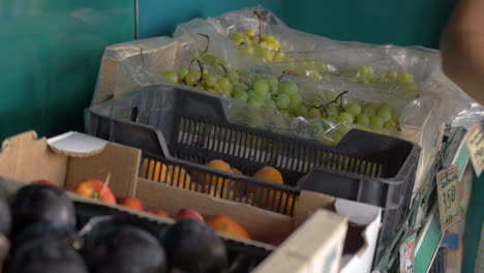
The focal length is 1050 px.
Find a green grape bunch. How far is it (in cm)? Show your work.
Pixel: (259, 44)
Endpoints: (234, 32), (290, 59)
Size in pixels = √((290 - 234)² + (59 - 32)²) = 62 px
True size ≈ 10.1 cm
Depth = focal length × true size / size in pixels = 1050 × 10.1 / 62 = 171.0 cm
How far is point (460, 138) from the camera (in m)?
1.702
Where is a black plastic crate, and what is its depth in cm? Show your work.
Pixel: (260, 148)
Endpoints: (92, 108), (412, 179)
Size in pixels = √((412 - 92)² + (179 - 108)²) = 328 px
True size ≈ 42.8 cm
Depth = focal length × true size / size in pixels = 1050 × 42.8 / 328 = 137.0 cm
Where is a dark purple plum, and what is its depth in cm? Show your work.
Pixel: (42, 207)
Endpoints: (11, 205), (73, 210)
Size in pixels = √((73 - 11)² + (210 - 205)²) = 62 px
True size ≈ 5.7 cm
Depth = focal length × true size / size in pixels = 1050 × 5.7 / 62 = 96.5 cm
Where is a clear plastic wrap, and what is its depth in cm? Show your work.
Pixel: (313, 89)
Endpoints: (106, 52), (469, 98)
Size in pixels = √((469 - 106)² + (98 - 52)²) = 366 px
True size ≈ 55.6 cm
Depth = focal length × true size / size in pixels = 1050 × 55.6 / 366 = 159.5 cm
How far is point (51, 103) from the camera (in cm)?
142.6
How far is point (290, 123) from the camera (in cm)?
141.5
